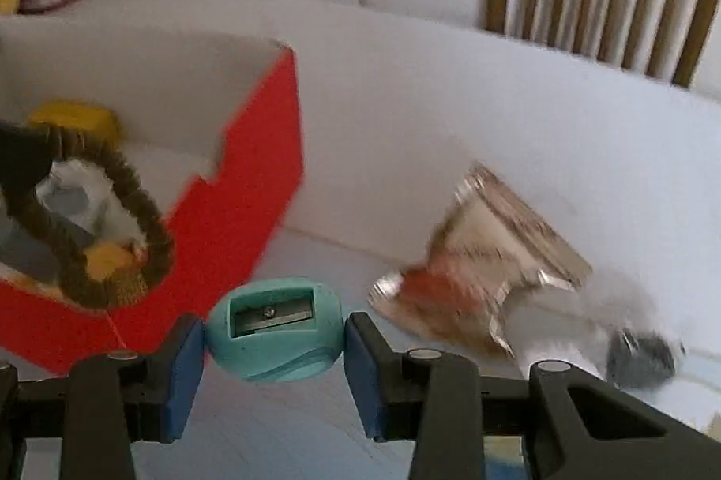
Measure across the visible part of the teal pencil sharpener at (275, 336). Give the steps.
Actual span ≈ 2.5 cm
Edge pixels: (271, 279), (279, 382)
Span in pixels = sqrt((279 - 271)^2 + (382 - 279)^2) = 103 px
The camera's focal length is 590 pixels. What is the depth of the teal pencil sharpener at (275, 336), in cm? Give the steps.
Distance from the camera = focal length * actual span / span in pixels = 590 * 2.5 / 103 = 14.3 cm
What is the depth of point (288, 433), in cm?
28.7
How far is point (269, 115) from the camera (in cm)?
33.8
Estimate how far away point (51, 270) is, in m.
0.333
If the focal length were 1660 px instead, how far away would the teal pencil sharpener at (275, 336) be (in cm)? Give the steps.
Distance from the camera = focal length * actual span / span in pixels = 1660 * 2.5 / 103 = 40.3 cm
